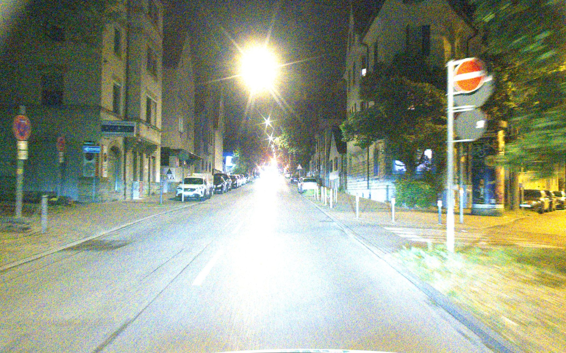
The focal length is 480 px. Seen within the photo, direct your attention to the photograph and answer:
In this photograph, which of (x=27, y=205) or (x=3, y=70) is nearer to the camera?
(x=27, y=205)

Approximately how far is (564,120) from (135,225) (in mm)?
12040

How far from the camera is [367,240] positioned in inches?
456

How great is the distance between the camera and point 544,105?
19.5ft

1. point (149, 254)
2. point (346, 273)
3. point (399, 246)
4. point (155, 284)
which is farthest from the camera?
point (399, 246)

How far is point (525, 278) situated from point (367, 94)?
729 inches

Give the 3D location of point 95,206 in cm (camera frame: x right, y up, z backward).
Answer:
(-888, -144, -2200)

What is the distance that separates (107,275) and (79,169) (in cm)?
1731

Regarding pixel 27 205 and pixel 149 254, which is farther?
pixel 27 205

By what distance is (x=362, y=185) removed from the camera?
3551 centimetres

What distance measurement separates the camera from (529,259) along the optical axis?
344 inches

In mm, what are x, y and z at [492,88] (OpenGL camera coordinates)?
(3706, 1463, -8607)

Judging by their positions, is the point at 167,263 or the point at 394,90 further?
the point at 394,90

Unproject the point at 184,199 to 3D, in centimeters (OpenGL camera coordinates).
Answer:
(-588, -143, -2704)

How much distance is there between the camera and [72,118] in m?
23.2

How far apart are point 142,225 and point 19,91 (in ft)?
43.0

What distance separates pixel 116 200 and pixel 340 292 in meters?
21.3

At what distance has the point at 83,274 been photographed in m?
7.72

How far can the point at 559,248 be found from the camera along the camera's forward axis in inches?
456

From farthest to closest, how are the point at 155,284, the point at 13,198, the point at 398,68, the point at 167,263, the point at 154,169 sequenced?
the point at 154,169 > the point at 398,68 > the point at 13,198 > the point at 167,263 > the point at 155,284

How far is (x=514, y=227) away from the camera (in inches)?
691

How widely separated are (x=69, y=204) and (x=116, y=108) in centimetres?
730

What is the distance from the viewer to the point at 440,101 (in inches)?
882
